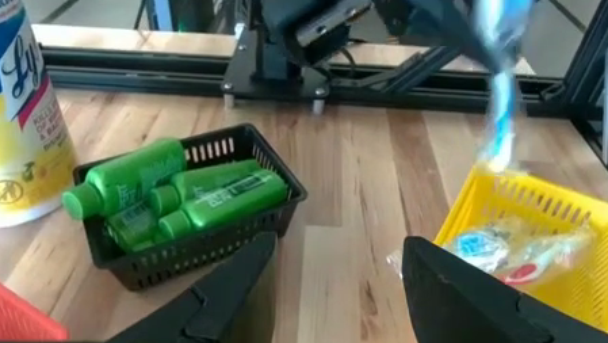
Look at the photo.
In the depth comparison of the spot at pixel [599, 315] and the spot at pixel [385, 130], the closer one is the spot at pixel [599, 315].
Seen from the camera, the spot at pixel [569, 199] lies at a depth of 34 centimeters.
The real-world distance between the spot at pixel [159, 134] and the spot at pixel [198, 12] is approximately 169 centimeters.
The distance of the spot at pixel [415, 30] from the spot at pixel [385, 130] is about 25 centimeters.
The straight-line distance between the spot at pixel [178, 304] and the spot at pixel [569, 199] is 36 centimeters.
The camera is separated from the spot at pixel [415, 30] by 25 centimeters.
